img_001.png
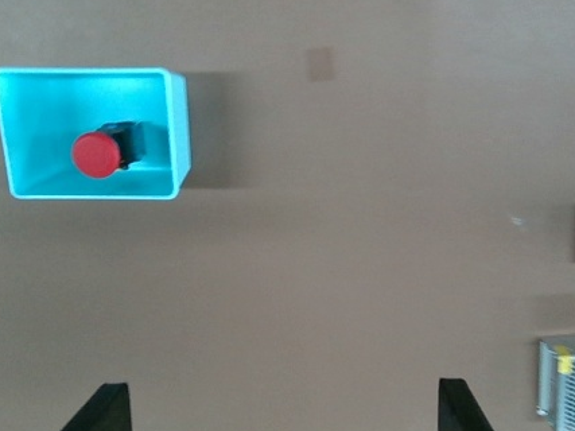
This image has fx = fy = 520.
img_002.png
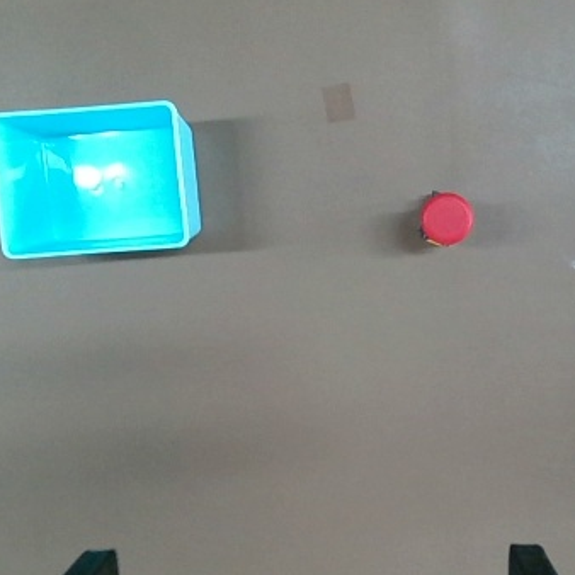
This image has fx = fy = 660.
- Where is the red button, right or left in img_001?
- left
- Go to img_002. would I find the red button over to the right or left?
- right
